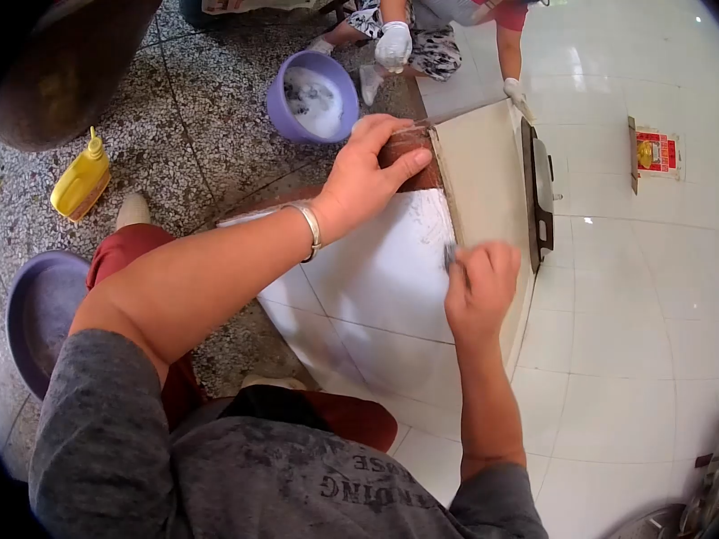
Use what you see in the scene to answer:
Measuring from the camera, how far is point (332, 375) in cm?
83.5

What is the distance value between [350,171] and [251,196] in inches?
25.26

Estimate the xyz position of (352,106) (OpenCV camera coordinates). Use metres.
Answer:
(-0.034, -0.602, 0.894)

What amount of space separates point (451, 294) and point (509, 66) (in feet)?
3.137

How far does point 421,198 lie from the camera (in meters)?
0.292

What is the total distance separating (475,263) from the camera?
0.834 feet

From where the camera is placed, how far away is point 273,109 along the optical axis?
29.05 inches

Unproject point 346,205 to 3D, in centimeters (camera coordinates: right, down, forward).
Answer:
(-1.2, -5.7, 24.4)

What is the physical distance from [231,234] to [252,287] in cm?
4.5

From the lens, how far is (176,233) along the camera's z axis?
590 mm

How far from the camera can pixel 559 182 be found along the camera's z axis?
1.277 meters

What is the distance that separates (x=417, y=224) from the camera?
12.53 inches

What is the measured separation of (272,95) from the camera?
0.706 m

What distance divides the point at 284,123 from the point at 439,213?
2.305 feet

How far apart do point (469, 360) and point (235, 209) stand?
2.366 ft

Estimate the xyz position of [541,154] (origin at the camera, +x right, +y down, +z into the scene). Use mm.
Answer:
(700, -451, 837)

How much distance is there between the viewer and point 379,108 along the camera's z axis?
4.028 feet

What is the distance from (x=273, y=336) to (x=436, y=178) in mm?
766
